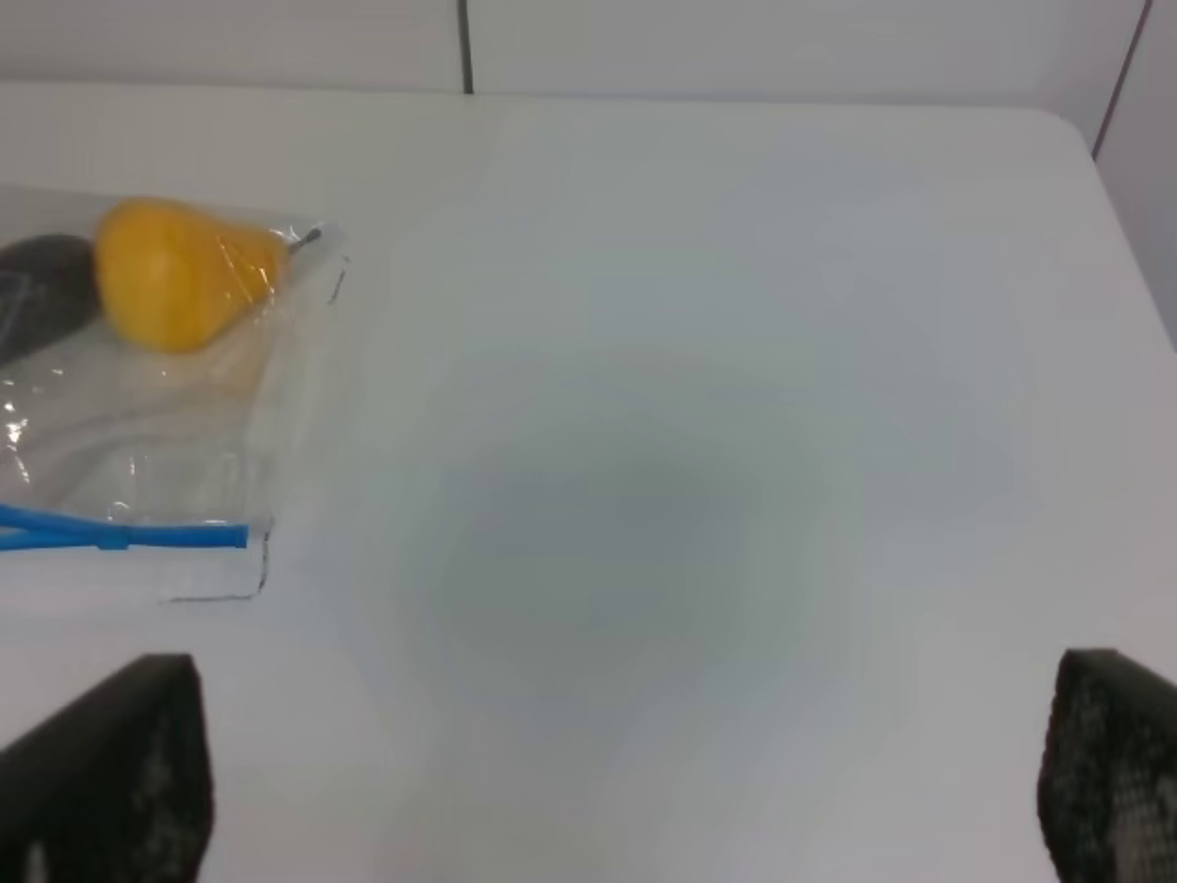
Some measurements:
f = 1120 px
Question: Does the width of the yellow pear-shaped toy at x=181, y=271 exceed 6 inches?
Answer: No

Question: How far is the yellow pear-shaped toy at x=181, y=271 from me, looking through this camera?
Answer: About 49.5 centimetres

